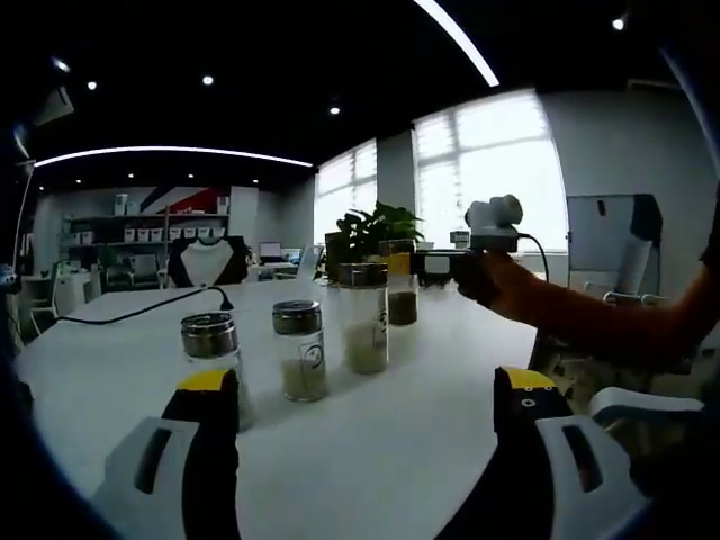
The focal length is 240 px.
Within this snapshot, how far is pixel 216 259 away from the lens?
3.460 ft

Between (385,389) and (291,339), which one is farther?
(385,389)

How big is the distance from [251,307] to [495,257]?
1.838 feet

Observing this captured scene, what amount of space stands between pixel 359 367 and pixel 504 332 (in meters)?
0.264

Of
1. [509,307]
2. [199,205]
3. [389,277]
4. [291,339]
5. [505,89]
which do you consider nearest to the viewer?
[291,339]

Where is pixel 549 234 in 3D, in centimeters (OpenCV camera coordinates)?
(167.0, -31.7, 169.4)

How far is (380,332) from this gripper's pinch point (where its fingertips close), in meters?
0.124

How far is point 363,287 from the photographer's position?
240mm

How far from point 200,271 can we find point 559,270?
267.9cm

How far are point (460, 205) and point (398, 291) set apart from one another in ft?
7.737

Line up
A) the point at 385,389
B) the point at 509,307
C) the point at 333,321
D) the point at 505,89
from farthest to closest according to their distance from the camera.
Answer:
the point at 505,89, the point at 333,321, the point at 509,307, the point at 385,389

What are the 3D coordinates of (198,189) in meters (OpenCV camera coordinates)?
(-3.670, -1.719, 3.947)

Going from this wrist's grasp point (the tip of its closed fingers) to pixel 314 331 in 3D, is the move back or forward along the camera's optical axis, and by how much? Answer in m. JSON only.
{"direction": "forward", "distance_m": 0.068}

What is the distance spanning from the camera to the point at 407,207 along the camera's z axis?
111.15 inches

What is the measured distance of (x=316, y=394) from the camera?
7.48 inches

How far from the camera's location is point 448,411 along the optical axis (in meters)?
0.166

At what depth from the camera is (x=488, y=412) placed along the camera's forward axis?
6.07 inches

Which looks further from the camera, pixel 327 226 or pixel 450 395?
pixel 327 226

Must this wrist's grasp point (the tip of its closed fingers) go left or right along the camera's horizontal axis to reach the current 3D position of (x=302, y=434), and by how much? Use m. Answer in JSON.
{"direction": "left", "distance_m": 0.047}

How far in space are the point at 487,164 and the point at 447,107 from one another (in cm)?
94.1

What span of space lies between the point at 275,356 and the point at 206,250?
1.085 metres

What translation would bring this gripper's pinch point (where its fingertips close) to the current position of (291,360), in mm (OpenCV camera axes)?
(-62, 27, 59)

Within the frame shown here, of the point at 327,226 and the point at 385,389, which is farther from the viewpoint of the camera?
the point at 327,226

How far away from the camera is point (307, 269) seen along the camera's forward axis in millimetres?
2501

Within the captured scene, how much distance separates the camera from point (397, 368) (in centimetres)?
25.8

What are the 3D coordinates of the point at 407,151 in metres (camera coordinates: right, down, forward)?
(0.512, -1.519, 2.764)

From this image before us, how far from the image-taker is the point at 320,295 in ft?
2.553
